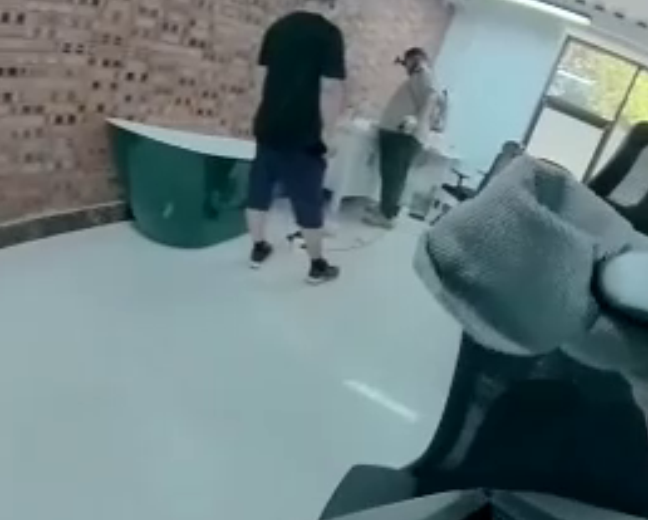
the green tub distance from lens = 229 cm
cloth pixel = (513, 257)
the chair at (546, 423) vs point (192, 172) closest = the chair at (546, 423)
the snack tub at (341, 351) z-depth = no snack tub in view
